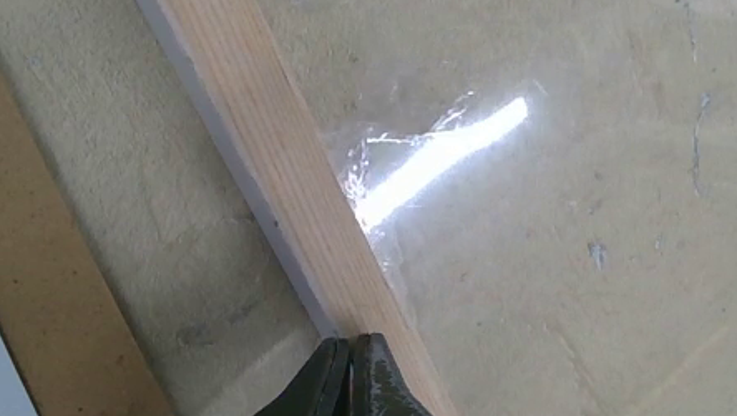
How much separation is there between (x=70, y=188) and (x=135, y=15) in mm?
35

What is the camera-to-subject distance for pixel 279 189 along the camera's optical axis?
0.146 meters

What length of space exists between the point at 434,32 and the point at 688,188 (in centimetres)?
9.6

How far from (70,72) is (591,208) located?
13.3 centimetres

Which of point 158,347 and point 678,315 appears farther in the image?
point 678,315

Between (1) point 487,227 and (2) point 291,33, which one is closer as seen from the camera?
(2) point 291,33

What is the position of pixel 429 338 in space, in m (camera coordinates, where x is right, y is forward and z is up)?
(0.015, 0.179, -0.033)

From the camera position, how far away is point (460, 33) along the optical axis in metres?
0.168

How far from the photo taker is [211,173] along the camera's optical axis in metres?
0.149

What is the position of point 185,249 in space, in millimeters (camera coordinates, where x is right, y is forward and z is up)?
(-38, 149, -9)

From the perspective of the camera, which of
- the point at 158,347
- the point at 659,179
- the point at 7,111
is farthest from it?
the point at 659,179

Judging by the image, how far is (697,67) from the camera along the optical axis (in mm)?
200

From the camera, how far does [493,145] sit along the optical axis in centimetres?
17.7

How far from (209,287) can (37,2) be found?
0.064 metres

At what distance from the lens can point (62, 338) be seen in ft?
0.458

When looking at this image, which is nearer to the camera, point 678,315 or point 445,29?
point 445,29

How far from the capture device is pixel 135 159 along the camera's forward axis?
142mm

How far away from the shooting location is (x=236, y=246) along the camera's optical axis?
154mm

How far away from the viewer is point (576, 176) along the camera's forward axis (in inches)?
7.46

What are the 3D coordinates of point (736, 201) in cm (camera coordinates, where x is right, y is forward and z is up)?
(11.4, 21.7, 0.2)

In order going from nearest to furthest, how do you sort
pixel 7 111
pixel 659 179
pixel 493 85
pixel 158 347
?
pixel 7 111 → pixel 158 347 → pixel 493 85 → pixel 659 179

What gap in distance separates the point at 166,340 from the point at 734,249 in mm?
174
